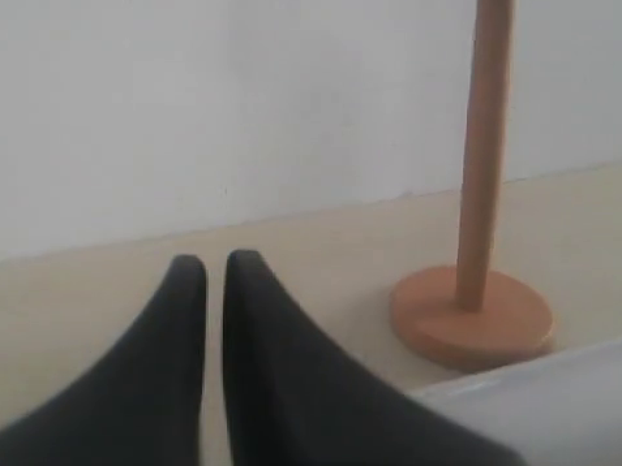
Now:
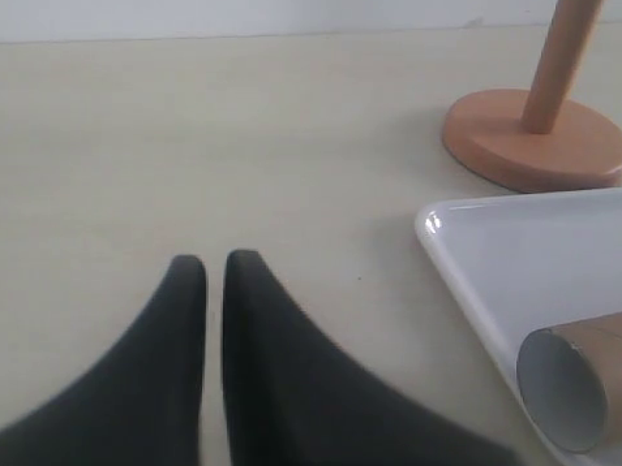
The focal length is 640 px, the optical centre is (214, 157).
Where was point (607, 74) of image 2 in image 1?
[526, 233]
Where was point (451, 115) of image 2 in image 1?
[395, 301]
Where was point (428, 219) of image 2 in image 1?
hidden
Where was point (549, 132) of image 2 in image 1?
[481, 308]
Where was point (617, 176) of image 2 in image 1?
[546, 346]
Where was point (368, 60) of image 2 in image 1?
[316, 246]
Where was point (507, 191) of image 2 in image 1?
[456, 374]
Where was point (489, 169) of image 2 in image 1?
[436, 354]
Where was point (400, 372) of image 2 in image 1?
out of view
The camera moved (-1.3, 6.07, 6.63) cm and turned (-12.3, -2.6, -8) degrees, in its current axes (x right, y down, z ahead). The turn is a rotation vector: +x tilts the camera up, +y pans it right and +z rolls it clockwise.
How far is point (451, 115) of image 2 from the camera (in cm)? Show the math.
Same point in image 1: (395, 301)
Lens distortion: small
With the camera's turn undone = (395, 301) rotated by (12.3, 2.6, 8) degrees = (409, 188)
Shift in y = 188 − 115 = 73 px
Pixels from centre = 188 − 157 = 31 px
Depth = (focal length × move down − pixels from centre × move ahead) / shift = (640 × 6.07 − 31 × 6.63) / 73 = (3884.8 − 205.53) / 73 = 3679.27 / 73 = 50.4 cm
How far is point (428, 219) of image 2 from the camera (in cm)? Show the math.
Same point in image 1: hidden, so can't triangulate
Depth ≈ 41.6 cm
